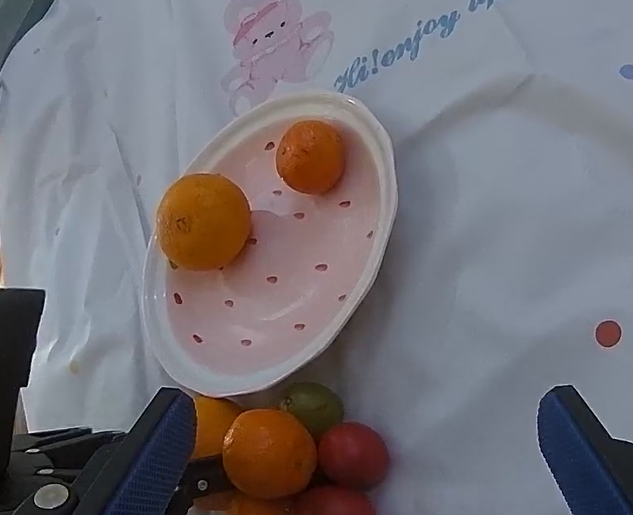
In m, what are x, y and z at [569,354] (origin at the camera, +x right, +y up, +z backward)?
(0.100, -0.039, -0.178)

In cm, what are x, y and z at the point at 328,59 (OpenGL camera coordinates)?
(0.7, 14.1, -33.9)

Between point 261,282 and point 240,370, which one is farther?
point 261,282

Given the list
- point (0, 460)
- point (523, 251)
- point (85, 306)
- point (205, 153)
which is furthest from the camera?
point (85, 306)

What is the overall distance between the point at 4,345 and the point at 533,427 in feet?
0.689

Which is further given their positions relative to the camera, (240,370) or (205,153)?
(205,153)

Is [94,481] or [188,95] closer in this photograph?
[94,481]

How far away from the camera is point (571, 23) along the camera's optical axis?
0.741 feet

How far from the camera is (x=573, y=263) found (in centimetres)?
19.3

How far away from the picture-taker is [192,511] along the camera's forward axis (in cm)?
27.1

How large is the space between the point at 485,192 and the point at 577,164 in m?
0.048

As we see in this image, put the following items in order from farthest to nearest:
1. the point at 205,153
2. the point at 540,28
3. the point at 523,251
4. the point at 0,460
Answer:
the point at 205,153
the point at 540,28
the point at 523,251
the point at 0,460

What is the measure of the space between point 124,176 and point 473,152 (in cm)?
32.6

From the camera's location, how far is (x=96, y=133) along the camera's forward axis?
50.1 cm

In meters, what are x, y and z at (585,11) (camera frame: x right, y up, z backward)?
(0.145, 0.137, -0.223)

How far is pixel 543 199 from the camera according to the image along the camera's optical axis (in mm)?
211

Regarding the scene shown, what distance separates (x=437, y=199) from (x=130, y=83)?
0.397m

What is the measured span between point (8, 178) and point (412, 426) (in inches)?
20.92

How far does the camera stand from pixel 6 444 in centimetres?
15.8

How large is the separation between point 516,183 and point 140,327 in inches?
10.82

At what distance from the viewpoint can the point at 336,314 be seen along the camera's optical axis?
262mm

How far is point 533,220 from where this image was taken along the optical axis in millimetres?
211

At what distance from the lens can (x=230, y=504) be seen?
8.93 inches
